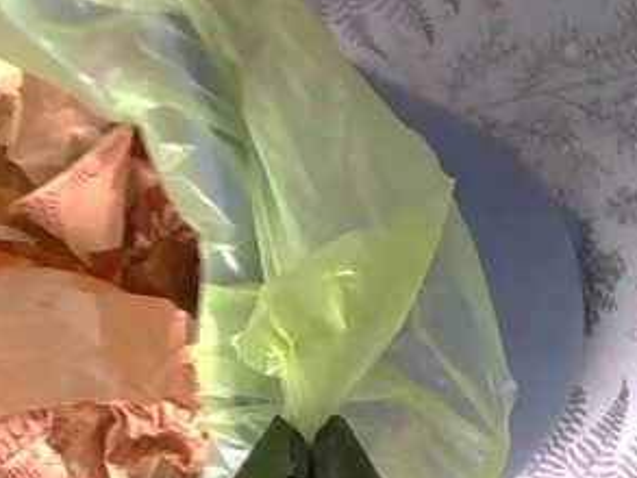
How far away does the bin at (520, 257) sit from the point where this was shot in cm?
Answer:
34.3 cm
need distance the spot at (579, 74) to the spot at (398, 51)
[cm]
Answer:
10.3 cm
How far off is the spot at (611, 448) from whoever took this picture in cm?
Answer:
38.7 cm
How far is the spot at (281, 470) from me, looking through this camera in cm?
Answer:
11.0 cm
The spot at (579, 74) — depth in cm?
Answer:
40.7 cm
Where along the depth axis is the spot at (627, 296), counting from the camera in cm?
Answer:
38.7 cm
